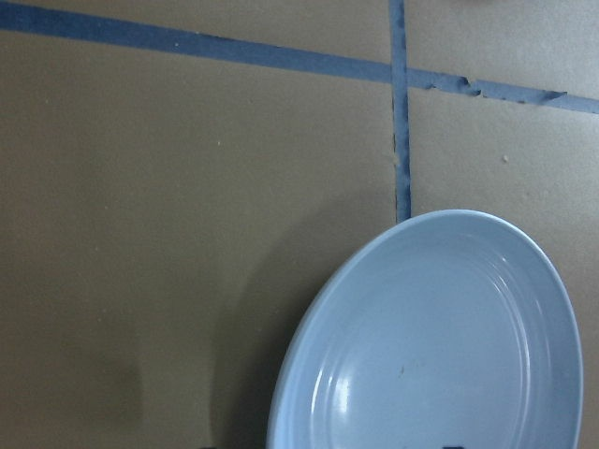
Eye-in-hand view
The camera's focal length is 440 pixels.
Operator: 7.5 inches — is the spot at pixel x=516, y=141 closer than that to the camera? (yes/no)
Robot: no
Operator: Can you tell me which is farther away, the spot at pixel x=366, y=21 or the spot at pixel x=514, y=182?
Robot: spot at pixel x=514, y=182
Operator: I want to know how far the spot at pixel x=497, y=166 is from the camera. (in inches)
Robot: 10.2
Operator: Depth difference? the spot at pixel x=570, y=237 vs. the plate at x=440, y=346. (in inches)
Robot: 2.3
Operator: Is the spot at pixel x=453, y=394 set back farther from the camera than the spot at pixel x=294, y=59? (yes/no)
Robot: yes
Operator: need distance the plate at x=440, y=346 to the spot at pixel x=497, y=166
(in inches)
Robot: 4.4
